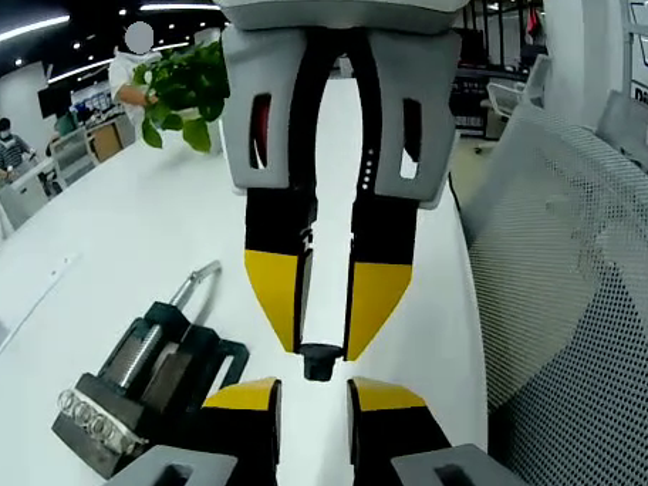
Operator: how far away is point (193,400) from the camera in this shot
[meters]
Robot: About 0.184 m
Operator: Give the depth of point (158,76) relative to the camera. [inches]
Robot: About 21.3 in
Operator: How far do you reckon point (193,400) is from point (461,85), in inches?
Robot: About 105.3 in
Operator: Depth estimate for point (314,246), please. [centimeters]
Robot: About 32.9 cm
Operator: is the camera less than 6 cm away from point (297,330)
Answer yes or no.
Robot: No
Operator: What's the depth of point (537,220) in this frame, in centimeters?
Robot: About 22.2 cm
